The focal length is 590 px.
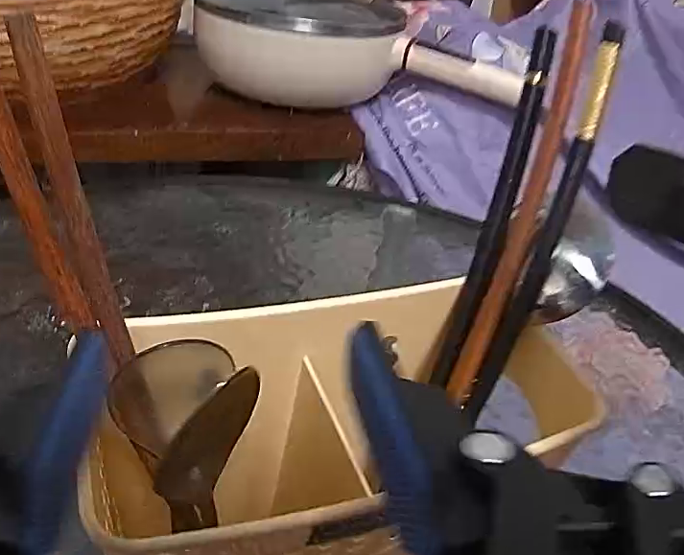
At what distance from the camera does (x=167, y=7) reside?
64.0 cm

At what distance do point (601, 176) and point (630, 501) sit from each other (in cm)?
68.2

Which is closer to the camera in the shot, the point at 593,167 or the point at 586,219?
the point at 586,219

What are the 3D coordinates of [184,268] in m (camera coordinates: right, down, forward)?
(-0.118, -0.005, 0.432)

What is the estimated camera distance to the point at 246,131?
0.641 m

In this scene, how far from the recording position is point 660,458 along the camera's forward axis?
34.7 cm

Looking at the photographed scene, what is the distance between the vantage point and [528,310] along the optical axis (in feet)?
0.610

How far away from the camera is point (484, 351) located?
192 millimetres

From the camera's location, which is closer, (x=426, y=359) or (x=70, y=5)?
(x=426, y=359)

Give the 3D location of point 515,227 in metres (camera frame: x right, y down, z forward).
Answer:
(0.057, -0.015, 0.187)

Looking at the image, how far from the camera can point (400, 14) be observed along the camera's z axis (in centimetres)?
70.7

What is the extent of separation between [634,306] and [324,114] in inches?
17.38

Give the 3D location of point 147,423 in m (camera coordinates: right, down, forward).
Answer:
(-0.048, 0.038, 0.142)

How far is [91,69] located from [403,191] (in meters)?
0.395

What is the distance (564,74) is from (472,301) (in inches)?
3.21

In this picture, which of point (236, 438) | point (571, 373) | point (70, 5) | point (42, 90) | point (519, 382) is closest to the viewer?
point (42, 90)

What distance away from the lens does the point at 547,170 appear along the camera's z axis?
18.2cm

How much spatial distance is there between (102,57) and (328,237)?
1.126ft

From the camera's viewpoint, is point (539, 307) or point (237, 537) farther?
point (539, 307)

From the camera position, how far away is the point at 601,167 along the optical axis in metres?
0.690

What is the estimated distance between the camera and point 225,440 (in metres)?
0.148

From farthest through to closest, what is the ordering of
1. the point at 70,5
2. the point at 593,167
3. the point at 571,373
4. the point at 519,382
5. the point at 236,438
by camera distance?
the point at 593,167, the point at 70,5, the point at 519,382, the point at 571,373, the point at 236,438
